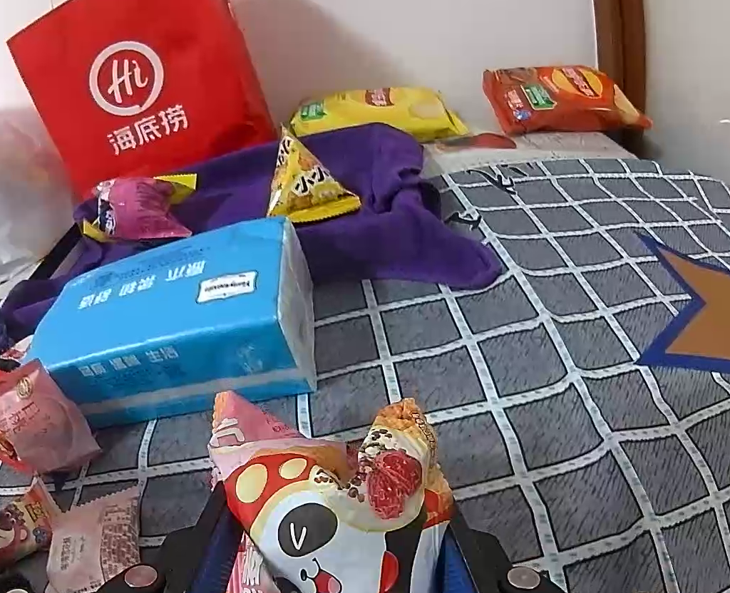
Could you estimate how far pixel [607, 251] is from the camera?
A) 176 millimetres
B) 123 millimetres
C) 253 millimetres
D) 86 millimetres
C)
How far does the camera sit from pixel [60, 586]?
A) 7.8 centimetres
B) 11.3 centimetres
B)
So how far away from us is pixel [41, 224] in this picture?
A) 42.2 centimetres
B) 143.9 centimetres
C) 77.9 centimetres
A)
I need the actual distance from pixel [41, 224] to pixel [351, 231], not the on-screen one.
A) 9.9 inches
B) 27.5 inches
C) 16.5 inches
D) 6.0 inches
C)
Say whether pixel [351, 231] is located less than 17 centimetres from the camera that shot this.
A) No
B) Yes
A)
